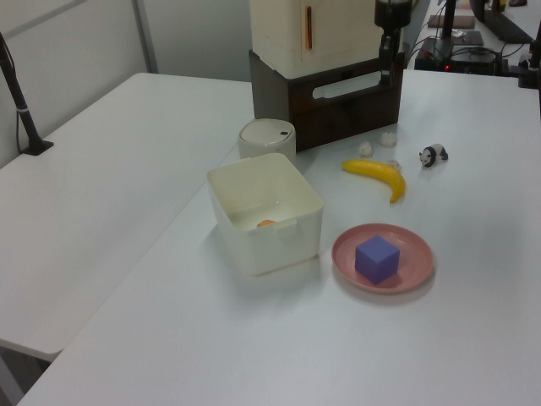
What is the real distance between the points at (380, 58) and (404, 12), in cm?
10.0
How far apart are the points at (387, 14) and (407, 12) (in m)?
0.04
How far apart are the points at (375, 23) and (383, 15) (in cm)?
2.9
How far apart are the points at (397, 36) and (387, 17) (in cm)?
5.5
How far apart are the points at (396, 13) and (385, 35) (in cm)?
4.9
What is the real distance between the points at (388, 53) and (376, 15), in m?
0.08
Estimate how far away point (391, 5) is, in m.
1.07
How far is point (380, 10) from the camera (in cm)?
104.5
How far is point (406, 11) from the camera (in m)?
1.04
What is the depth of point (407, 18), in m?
1.05
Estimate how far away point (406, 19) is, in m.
1.05
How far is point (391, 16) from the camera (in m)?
1.04
